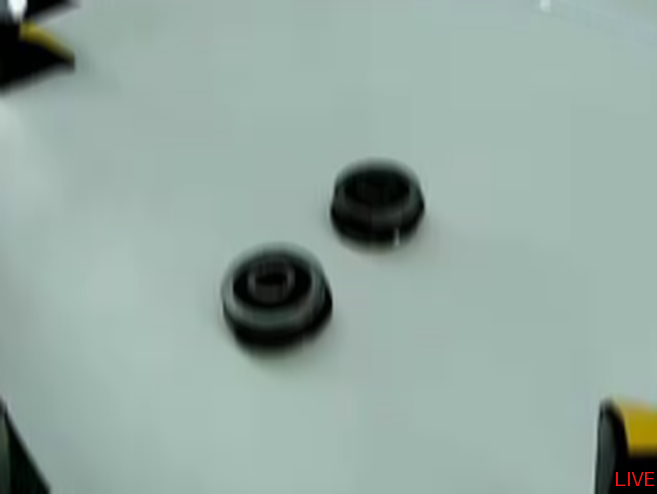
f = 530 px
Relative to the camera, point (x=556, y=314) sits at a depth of 0.207 metres.
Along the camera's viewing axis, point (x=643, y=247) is 0.230 metres out.
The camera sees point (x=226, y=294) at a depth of 0.204 metres.
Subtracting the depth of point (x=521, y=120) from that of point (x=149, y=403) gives -0.129 metres.
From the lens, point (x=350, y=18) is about 0.470 metres away.
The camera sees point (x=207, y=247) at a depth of 0.251 metres.
